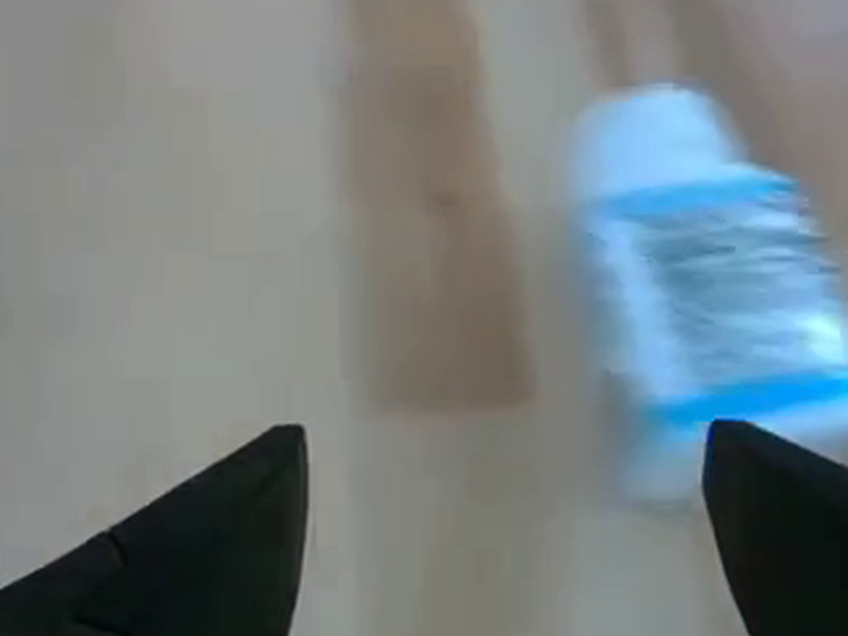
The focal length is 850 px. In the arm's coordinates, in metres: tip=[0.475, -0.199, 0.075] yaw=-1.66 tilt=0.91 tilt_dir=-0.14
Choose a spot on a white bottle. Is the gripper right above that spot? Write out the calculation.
White bottle: pixel (726, 328)
Going straight down, the gripper lands at: (462, 600)
Error right in the picture ≈ 0.048 m
Error up in the picture ≈ 0.040 m
Picture right, in the arm's axes = (cos(yaw), sin(yaw)) = (cos(-1.66), sin(-1.66)) = (-0.089, -0.996)
Picture up, in the arm's axes = (-sin(yaw), cos(yaw)) = (0.996, -0.089)
Move = error right · picture right + error up · picture up = 0.048 · (-0.089, -0.996) + 0.040 · (0.996, -0.089) = (0.036, -0.051) m
New position = tip + move = (0.475, -0.199) + (0.036, -0.051) = (0.511, -0.250) m
Length of the move = √(0.036² + (-0.051)²) = 0.062 m
Lined up (within 0.02 m)? 0.062 ≥ 0.02, so no
